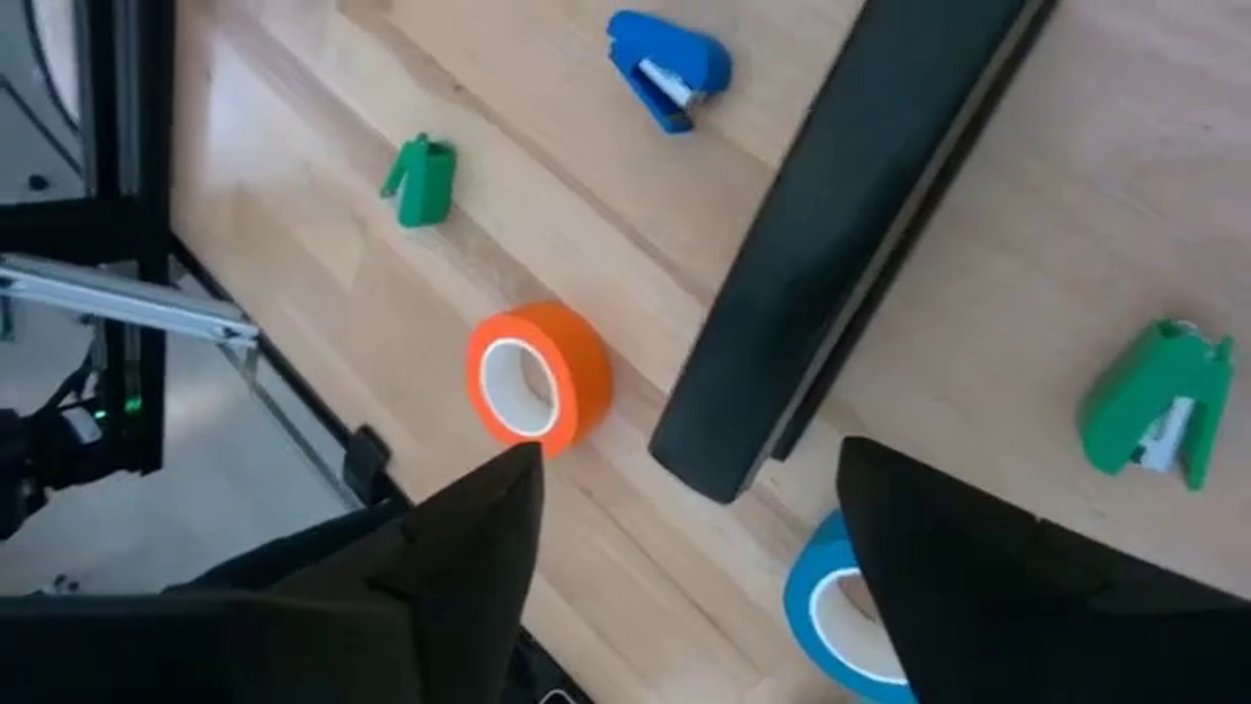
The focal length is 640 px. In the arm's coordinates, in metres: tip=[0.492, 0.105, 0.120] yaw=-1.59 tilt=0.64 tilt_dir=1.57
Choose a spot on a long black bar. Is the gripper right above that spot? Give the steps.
Long black bar: at (923, 69)
Going straight down, the gripper lands at: (818, 361)
Offset right in the image ≈ 0.012 m
Offset up in the image ≈ 0.065 m
Image right, in the arm's axes = (cos(yaw), sin(yaw)) = (cos(-1.59), sin(-1.59)) = (-0.019, -1.000)
Image up, in the arm's axes = (-sin(yaw), cos(yaw)) = (1.000, -0.019)
Move = offset right · image right + offset up · image up = 0.012 · (-0.019, -1.000) + 0.065 · (1.000, -0.019) = (0.065, -0.013) m
New position = tip + move = (0.492, 0.105) + (0.065, -0.013) = (0.557, 0.092) m
Distance to move = √(0.065² + (-0.013)²) = 0.066 m
Lined up (within 0.02 m)? 0.066 ≥ 0.02, so no
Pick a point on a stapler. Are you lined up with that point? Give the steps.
Stapler: at (1154, 407)
Going straight down, the gripper lands at: (818, 361)
Offset right in the image ≈ 0.068 m
Offset up in the image ≈ -0.007 m
Image right, in the arm's axes = (cos(yaw), sin(yaw)) = (cos(-1.59), sin(-1.59)) = (-0.019, -1.000)
Image up, in the arm's axes = (-sin(yaw), cos(yaw)) = (1.000, -0.019)
Move = offset right · image right + offset up · image up = 0.068 · (-0.019, -1.000) + (-0.007) · (1.000, -0.019) = (-0.008, -0.068) m
New position = tip + move = (0.492, 0.105) + (-0.008, -0.068) = (0.484, 0.037) m
Distance to move = √((-0.008)² + (-0.068)²) = 0.068 m
Lined up (within 0.02 m)? 0.068 ≥ 0.02, so no
